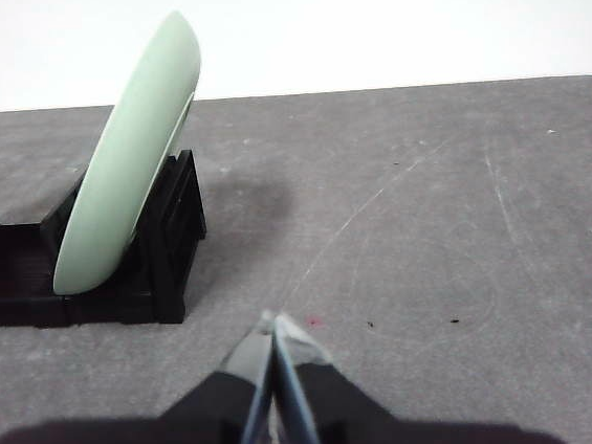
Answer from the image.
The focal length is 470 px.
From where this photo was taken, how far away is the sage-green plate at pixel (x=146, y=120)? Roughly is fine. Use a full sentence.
From the lens, the sage-green plate at pixel (x=146, y=120) is about 23 cm away.
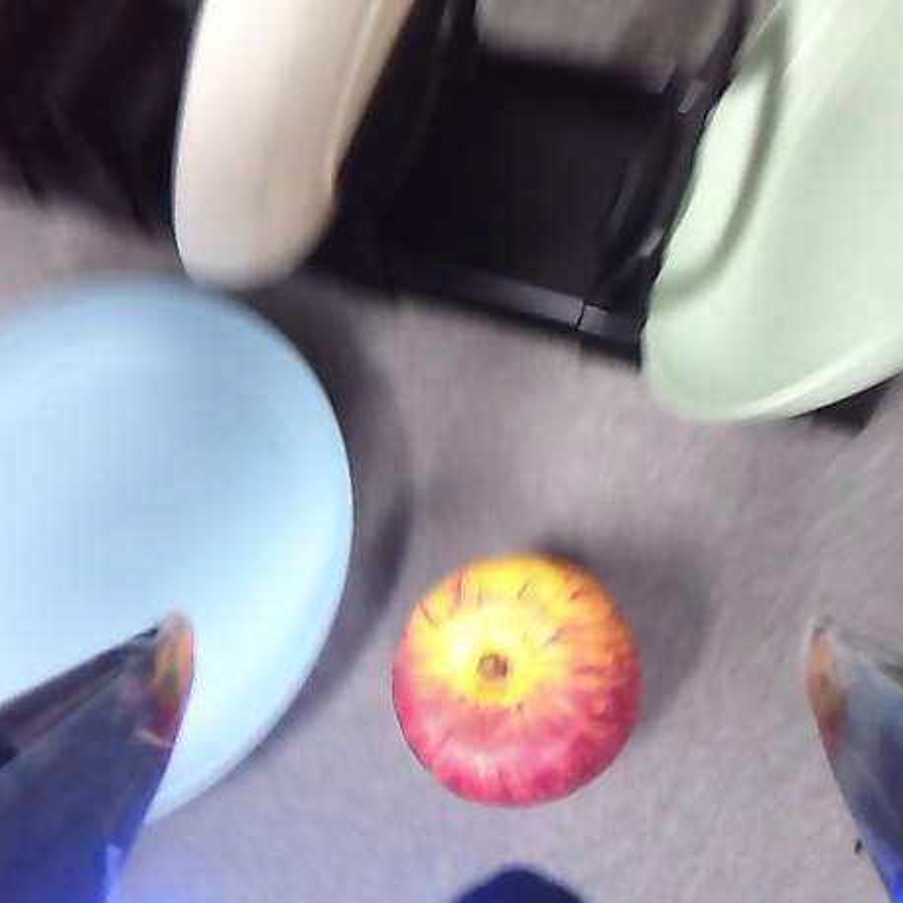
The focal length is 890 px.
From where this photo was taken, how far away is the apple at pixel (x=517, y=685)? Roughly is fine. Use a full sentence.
From the lens, the apple at pixel (x=517, y=685) is about 24 cm away.
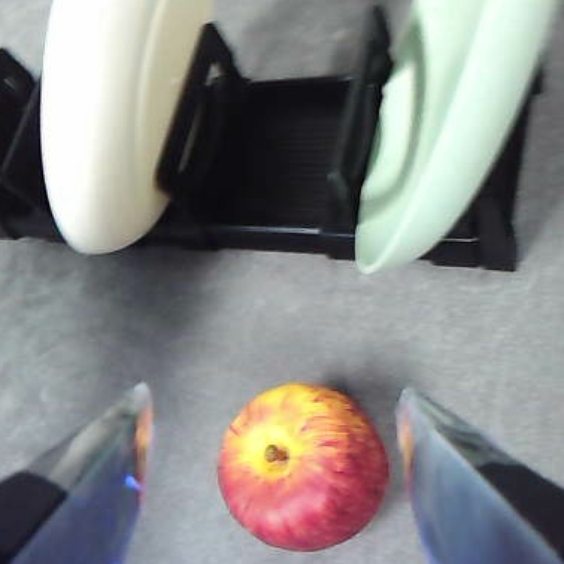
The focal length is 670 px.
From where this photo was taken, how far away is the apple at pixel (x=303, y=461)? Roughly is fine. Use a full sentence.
From the lens, the apple at pixel (x=303, y=461) is about 28 cm away.
